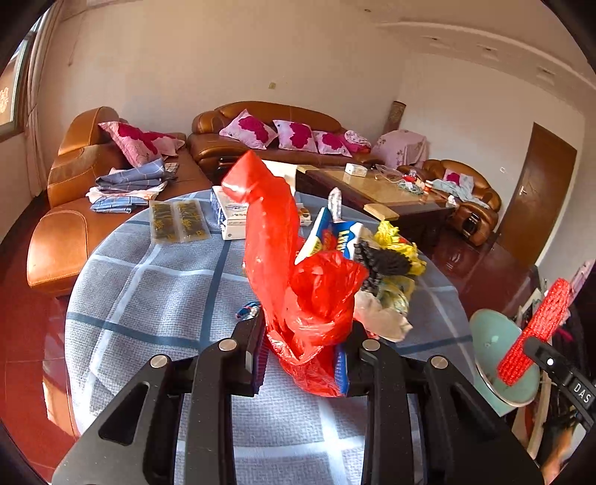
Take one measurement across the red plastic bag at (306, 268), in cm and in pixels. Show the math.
Physical size ≈ 3.9 cm
Edge pixels: (251, 287), (343, 257)
Size in the image = √((343 − 251)² + (287 − 257)²) = 97 px
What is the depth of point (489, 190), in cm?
230.7
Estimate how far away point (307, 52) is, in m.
2.30
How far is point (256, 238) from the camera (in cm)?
8.9
